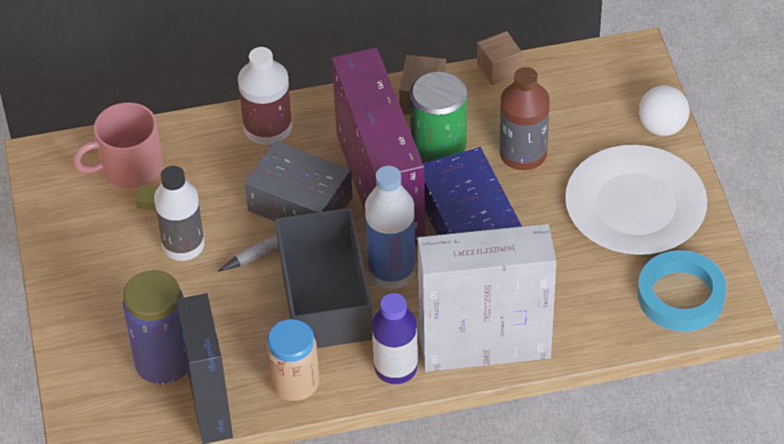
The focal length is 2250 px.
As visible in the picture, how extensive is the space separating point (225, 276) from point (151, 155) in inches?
7.80

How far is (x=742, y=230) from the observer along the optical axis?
3822mm

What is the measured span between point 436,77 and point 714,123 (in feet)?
3.77

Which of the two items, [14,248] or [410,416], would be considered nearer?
[410,416]

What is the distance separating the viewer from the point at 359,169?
9.530 ft

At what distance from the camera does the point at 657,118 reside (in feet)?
9.74

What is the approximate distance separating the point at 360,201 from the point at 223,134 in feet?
0.72

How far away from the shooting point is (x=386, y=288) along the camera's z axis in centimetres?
286.5

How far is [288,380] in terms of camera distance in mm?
2722

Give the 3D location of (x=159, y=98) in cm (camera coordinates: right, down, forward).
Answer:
(-35.7, -19.0, 346.2)

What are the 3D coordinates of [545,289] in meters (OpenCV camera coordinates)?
(0.182, 0.080, 2.678)

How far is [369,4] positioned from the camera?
3.40 m

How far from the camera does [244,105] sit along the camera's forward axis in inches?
117.26

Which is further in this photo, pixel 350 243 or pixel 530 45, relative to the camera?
pixel 530 45

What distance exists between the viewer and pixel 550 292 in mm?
2685

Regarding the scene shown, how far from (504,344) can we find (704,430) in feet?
2.98

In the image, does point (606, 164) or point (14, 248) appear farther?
point (14, 248)
